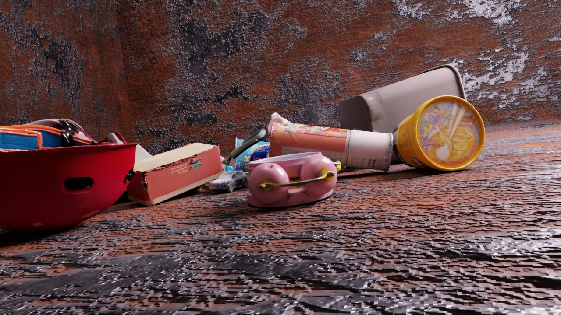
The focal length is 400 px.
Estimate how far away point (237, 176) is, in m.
0.841
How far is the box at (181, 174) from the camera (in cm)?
72.5
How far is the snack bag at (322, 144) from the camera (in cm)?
94.0
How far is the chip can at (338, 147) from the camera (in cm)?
72.9
